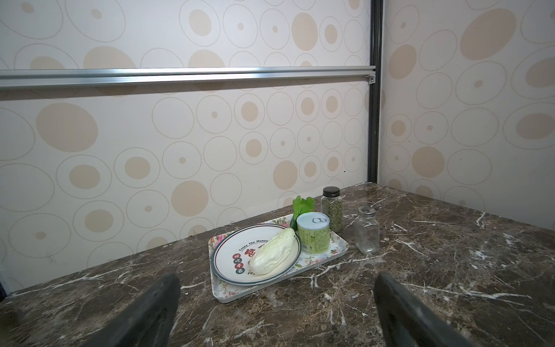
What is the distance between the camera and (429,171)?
2.266 feet

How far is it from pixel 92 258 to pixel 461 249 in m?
0.878

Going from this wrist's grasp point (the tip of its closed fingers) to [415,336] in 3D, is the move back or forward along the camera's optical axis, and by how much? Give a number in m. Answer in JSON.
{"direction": "back", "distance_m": 0.026}

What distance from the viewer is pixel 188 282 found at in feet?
1.309

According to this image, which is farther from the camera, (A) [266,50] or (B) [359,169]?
(B) [359,169]

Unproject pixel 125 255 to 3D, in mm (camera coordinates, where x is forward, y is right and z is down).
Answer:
(543, -421, 215)

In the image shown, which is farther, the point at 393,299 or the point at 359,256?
the point at 359,256

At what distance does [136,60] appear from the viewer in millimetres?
483

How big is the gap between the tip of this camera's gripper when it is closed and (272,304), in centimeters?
28.4

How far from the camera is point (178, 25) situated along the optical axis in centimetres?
50.7

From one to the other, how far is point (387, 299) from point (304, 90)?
0.702 metres

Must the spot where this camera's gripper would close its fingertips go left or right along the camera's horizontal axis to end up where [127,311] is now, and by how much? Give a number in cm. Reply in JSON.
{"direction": "left", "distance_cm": 5.2}

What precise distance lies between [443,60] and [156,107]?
0.862m

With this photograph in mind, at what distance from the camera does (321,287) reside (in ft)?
1.158

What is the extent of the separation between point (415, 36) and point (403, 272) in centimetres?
71.8

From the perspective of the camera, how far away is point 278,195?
729 millimetres

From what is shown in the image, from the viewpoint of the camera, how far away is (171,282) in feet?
0.289

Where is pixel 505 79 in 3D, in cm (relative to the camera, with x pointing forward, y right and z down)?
(49.6, 59.1, -22.5)

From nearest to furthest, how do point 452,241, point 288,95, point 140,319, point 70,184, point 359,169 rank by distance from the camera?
point 140,319, point 452,241, point 70,184, point 288,95, point 359,169

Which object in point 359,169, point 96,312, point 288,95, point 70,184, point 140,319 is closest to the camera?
point 140,319

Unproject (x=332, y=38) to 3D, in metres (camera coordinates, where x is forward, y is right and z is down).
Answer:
(0.707, 0.211, -0.463)

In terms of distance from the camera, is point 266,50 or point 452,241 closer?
point 452,241

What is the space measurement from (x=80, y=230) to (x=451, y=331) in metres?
0.709

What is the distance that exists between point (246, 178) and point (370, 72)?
24.93 inches

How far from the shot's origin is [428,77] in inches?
25.37

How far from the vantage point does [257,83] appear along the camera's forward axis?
0.625 metres

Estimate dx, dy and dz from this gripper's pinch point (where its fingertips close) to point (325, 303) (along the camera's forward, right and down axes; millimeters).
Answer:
(227, 85, 150)
